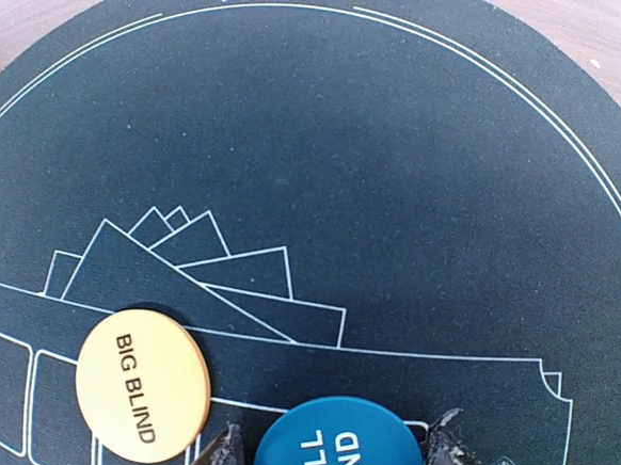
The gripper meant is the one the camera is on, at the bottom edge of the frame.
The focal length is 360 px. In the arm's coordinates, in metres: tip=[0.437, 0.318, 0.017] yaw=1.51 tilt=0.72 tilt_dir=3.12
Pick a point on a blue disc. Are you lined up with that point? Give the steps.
Blue disc: at (338, 453)
Where the gripper would land if it went straight down: (334, 447)
Offset right in the picture ≈ 0.001 m
Offset up in the picture ≈ -0.001 m
Picture right, in the arm's axes = (cos(yaw), sin(yaw)) = (cos(1.51), sin(1.51)) = (0.061, 0.998)
Picture up, in the arm's axes = (-sin(yaw), cos(yaw)) = (-0.998, 0.061)
Move = offset right * picture right + offset up * picture up = 0.001 * (0.061, 0.998) + (-0.001) * (-0.998, 0.061) = (0.001, 0.001) m
Goal = tip + move = (0.437, 0.318) + (0.001, 0.001) = (0.438, 0.319) m
Length of the move = sqrt(0.001^2 + 0.001^2) = 0.001 m
Lined up (within 0.02 m)? 0.001 < 0.02, so yes
